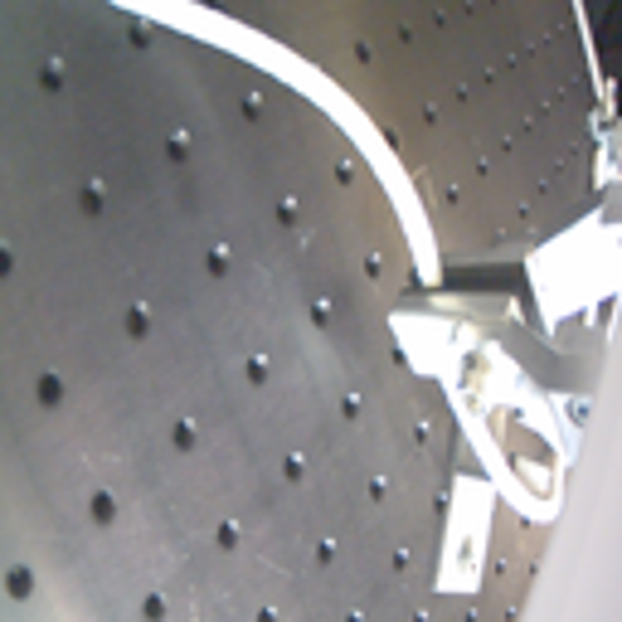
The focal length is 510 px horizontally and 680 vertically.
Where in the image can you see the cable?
(342, 109)

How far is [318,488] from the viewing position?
149mm

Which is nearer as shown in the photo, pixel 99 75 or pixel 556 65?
pixel 99 75

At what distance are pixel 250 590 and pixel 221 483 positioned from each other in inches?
1.02

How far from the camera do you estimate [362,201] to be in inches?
6.36

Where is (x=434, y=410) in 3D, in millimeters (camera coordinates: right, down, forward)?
(47, 28, 181)

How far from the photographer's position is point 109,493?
0.369ft

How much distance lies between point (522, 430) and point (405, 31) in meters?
0.14

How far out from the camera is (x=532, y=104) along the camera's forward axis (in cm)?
23.4

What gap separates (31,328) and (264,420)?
0.06 m

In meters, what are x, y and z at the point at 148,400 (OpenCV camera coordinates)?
(-0.038, 0.017, 0.119)

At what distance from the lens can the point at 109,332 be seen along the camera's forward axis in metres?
0.11

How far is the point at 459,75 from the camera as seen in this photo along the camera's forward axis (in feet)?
0.65

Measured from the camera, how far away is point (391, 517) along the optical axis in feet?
0.55

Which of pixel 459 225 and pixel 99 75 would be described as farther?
pixel 459 225

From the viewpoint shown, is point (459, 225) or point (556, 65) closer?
point (459, 225)

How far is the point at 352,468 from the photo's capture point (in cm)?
15.7

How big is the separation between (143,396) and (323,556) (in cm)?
6.9
